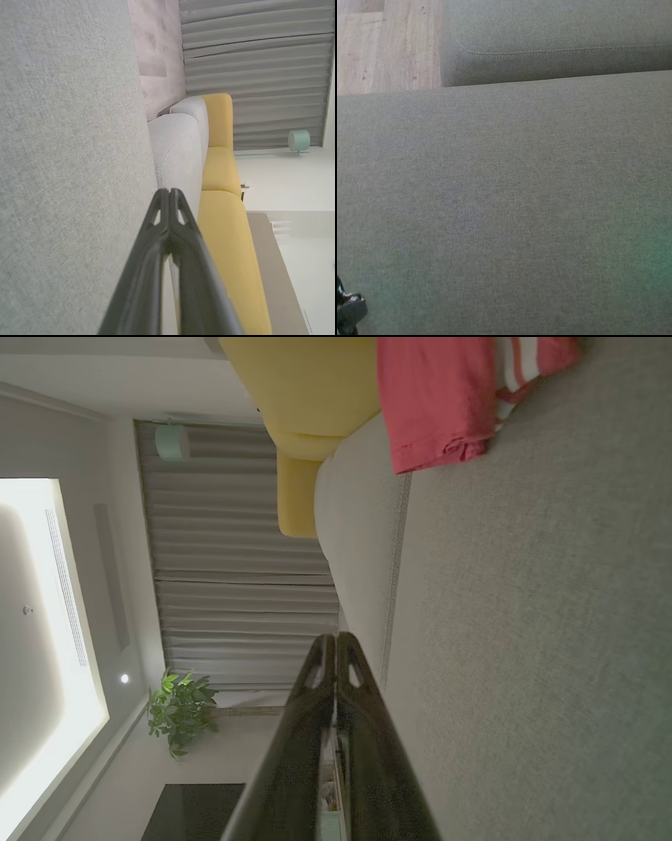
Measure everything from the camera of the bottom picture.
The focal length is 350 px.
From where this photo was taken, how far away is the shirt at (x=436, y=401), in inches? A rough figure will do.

8 inches from the camera.

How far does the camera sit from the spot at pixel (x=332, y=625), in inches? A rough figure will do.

The camera is 155 inches from the spot at pixel (x=332, y=625).

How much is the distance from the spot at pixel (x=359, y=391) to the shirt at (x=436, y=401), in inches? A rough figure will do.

Just about 24 inches.

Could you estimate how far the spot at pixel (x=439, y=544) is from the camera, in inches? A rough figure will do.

About 11 inches from the camera.

